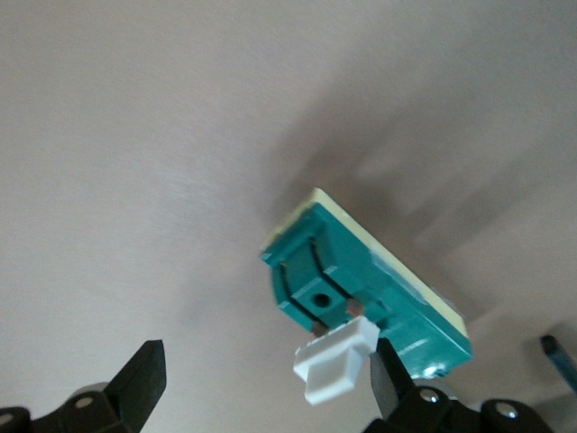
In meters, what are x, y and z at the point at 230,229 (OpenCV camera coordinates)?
(-0.035, 0.007, 0.205)

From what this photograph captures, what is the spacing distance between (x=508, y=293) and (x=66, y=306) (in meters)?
0.30

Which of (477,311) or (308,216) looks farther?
(477,311)

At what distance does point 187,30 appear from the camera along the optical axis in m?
0.16

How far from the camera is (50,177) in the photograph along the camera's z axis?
0.21 metres

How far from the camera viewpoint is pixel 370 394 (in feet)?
0.82

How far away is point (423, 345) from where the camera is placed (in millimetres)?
180

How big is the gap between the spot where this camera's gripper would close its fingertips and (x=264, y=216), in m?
0.07

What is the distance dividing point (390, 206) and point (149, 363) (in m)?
0.13

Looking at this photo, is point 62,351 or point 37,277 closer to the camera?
point 37,277

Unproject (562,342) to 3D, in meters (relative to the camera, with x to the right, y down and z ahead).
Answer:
(0.159, 0.073, 0.202)

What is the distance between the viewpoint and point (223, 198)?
0.20 metres

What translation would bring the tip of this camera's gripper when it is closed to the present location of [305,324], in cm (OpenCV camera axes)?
(1.8, -0.9, 0.4)

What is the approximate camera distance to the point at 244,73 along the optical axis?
163 millimetres

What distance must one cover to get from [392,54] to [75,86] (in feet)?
0.52

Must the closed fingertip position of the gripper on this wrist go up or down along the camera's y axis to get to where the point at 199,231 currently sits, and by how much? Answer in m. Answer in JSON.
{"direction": "up", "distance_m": 0.052}

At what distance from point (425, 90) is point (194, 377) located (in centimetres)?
25.8

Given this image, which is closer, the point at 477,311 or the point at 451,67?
the point at 451,67

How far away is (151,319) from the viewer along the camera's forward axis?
252 millimetres

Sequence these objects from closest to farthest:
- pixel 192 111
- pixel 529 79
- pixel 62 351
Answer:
pixel 529 79
pixel 192 111
pixel 62 351

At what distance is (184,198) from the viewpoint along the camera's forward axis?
0.20m

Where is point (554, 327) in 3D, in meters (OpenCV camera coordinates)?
(0.152, 0.063, 0.198)

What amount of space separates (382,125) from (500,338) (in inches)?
5.90

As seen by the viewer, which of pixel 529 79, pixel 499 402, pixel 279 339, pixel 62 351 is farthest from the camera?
pixel 62 351

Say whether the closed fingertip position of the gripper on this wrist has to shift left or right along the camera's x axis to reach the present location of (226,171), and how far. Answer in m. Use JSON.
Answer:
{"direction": "left", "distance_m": 0.024}

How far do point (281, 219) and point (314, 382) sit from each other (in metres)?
0.09

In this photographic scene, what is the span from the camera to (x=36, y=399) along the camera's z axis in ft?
1.09
